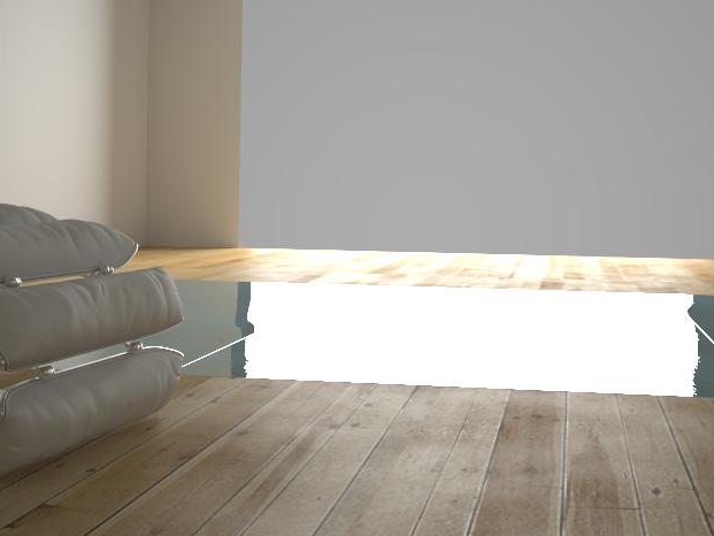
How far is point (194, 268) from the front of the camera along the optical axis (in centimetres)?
583

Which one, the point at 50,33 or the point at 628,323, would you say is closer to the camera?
the point at 628,323

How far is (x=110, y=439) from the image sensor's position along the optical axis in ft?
6.33

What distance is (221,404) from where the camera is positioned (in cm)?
224

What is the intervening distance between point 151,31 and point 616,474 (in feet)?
22.3

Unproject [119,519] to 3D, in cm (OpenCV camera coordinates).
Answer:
(-33, 35, 148)

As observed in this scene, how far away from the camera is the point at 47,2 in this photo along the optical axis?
6.33 meters

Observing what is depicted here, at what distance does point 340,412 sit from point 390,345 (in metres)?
0.91

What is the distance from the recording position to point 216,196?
307 inches

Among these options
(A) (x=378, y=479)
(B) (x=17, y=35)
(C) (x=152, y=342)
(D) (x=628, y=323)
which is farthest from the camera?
(B) (x=17, y=35)

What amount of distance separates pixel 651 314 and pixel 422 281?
154cm

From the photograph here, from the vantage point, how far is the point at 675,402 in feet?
7.44

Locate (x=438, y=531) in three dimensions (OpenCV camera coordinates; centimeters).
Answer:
(11, 36, 142)

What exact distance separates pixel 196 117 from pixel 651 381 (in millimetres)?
5807

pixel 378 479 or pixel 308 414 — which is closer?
pixel 378 479

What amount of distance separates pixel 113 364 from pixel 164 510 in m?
0.47

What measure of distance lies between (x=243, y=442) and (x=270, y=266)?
4166 millimetres

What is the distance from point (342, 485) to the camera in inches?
64.4

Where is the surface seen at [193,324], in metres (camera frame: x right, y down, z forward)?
(-0.54, 0.19, 3.48)

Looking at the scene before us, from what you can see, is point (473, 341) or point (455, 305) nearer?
point (473, 341)

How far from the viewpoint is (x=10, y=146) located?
6.02 meters

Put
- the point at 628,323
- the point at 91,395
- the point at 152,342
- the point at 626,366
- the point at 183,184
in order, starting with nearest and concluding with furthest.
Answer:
the point at 91,395 → the point at 626,366 → the point at 152,342 → the point at 628,323 → the point at 183,184

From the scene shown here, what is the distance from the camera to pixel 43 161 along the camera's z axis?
6382 mm
